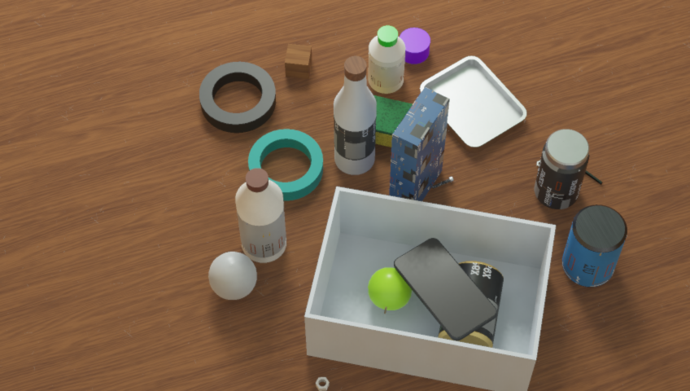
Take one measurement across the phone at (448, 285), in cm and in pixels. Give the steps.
Real span ≈ 7.3 cm
Edges: (425, 305), (465, 272)
Span in the image = √((465 - 425)² + (305 - 272)²) = 52 px
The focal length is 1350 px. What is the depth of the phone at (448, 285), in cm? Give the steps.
Distance from the camera = focal length × real span / span in the image = 1350 × 7.3 / 52 = 189.5 cm
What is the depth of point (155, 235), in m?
1.937
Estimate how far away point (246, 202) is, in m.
1.800
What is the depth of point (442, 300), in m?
1.793
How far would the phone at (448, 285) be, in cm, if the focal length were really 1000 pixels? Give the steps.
Distance from the camera = focal length × real span / span in the image = 1000 × 7.3 / 52 = 140.4 cm
